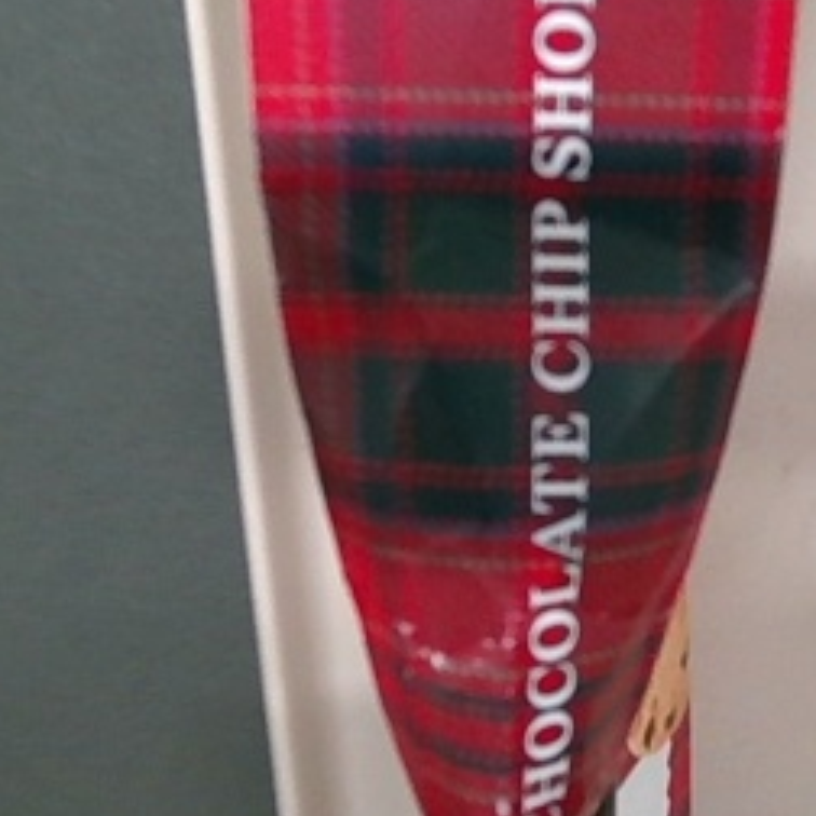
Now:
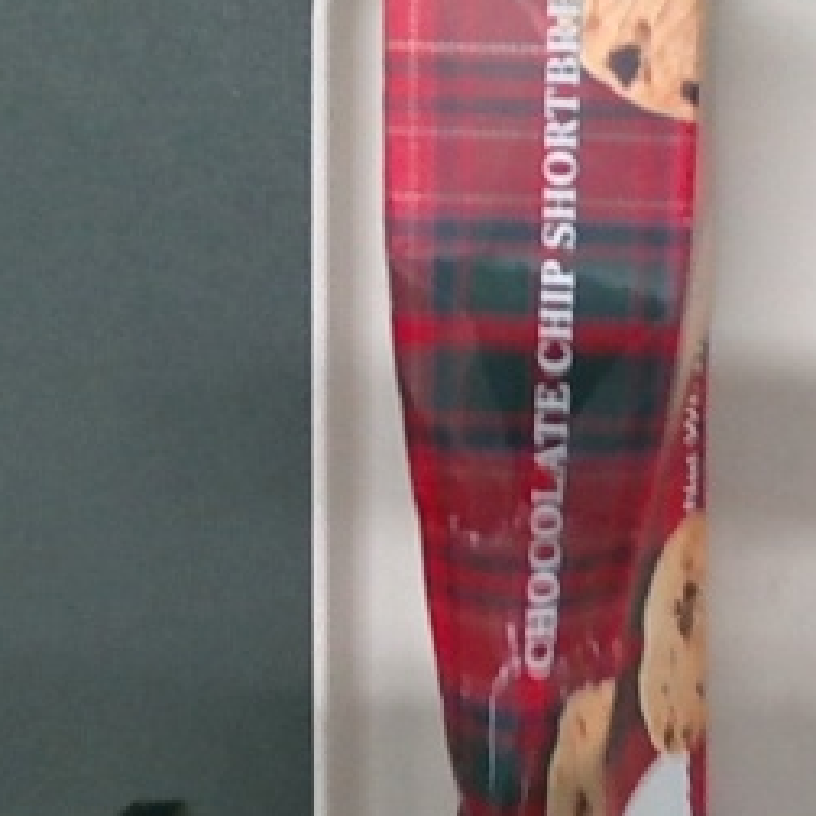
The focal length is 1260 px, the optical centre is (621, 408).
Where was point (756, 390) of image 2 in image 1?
hidden
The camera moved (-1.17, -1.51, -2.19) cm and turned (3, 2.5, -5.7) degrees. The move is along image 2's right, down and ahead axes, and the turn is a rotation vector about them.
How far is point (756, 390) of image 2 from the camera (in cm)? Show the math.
Same point in image 1: hidden, so can't triangulate
Estimated depth ≈ 20.7 cm
